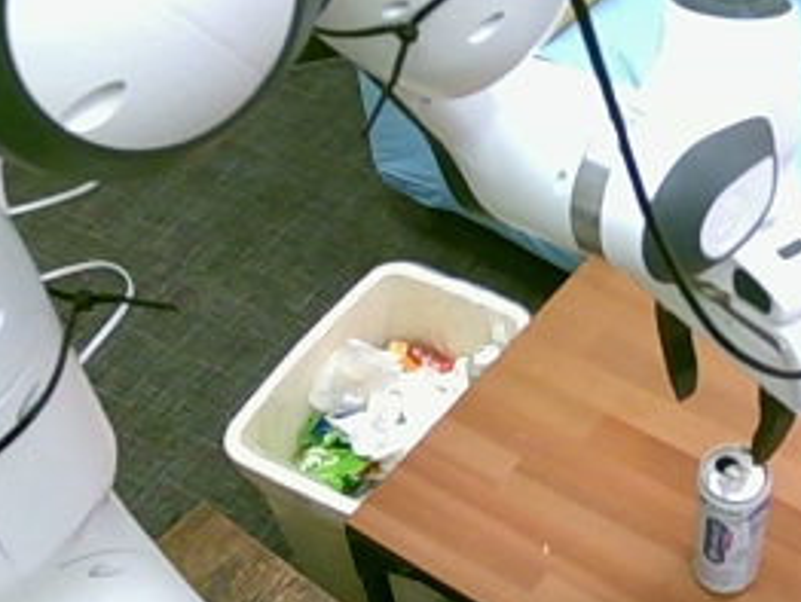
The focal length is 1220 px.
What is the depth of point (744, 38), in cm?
64.2
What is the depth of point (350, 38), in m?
0.438
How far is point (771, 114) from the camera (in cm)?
67.2
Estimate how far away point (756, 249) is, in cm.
72.7
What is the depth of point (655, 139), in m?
0.623
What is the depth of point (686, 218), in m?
0.620
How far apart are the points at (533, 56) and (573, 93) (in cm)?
19.7
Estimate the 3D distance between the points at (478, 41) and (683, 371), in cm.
49.8
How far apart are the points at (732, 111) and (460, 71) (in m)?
0.231
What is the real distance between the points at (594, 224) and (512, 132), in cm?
7.1
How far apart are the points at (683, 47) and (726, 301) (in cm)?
20.1
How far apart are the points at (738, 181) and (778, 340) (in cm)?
15.7
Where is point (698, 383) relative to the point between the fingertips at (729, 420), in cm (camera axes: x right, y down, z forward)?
-2.0, -2.6, 2.4
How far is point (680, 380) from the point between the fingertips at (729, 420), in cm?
4.7
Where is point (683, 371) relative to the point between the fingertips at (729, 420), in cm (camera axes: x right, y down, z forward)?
-3.3, -3.6, 0.4
